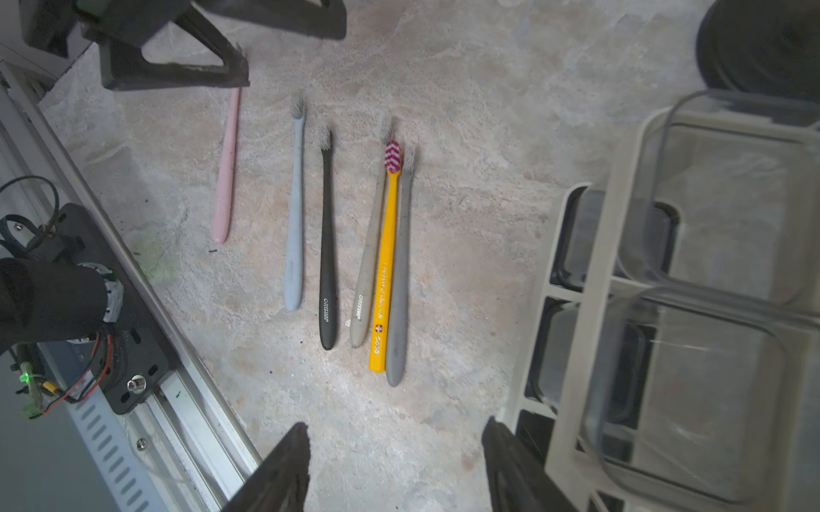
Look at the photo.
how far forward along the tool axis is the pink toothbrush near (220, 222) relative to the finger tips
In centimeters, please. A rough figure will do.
around 20 centimeters
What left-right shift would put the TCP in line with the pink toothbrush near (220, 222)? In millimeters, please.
left by 171 millimeters
